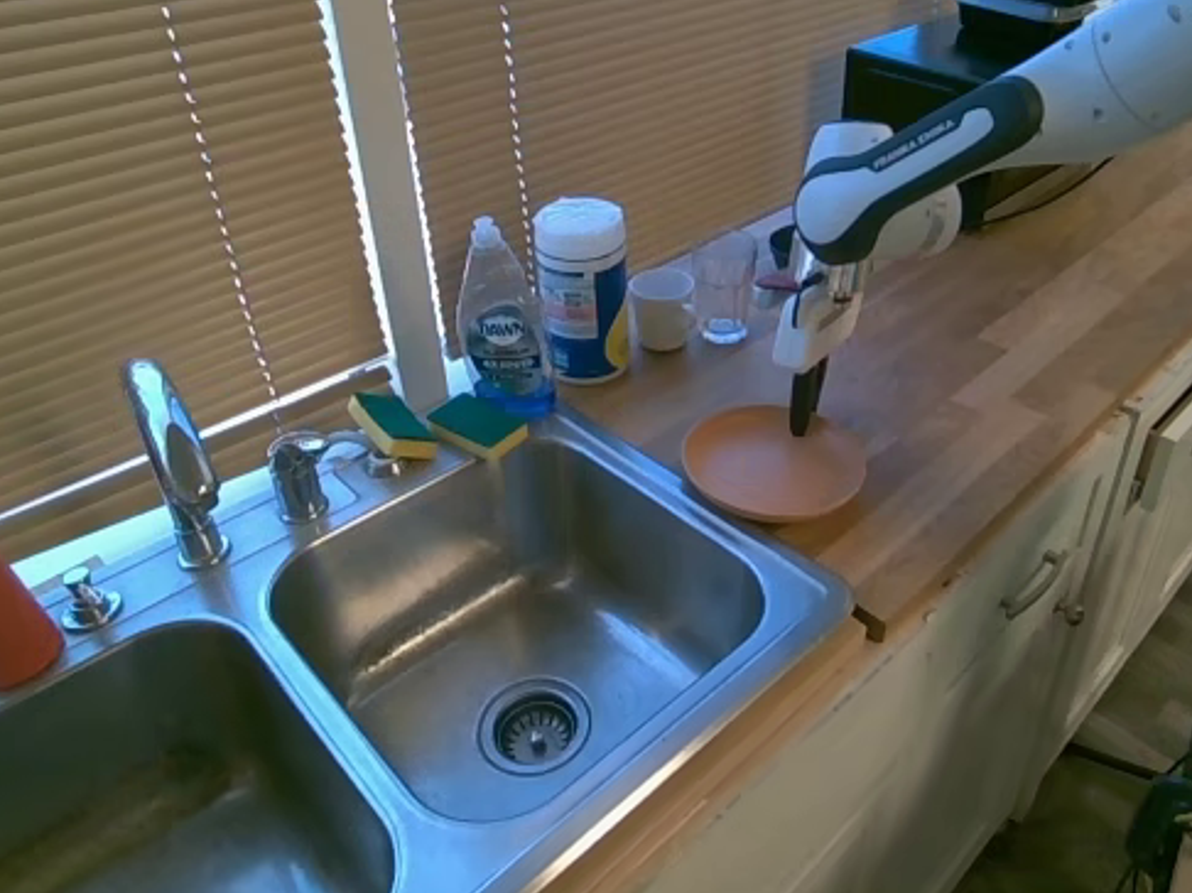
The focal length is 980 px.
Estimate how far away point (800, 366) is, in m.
1.005
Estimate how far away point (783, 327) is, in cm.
100.4
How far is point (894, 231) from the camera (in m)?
0.909
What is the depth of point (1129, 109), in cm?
75.5
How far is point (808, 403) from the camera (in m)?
1.090
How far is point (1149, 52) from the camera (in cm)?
72.6
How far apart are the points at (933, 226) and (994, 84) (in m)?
0.179
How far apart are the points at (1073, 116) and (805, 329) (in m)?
0.331
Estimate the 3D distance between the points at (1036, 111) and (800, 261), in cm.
32.1
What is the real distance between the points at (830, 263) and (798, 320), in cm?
9.3
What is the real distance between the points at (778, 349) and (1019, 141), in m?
0.327
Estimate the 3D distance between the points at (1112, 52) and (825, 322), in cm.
40.5
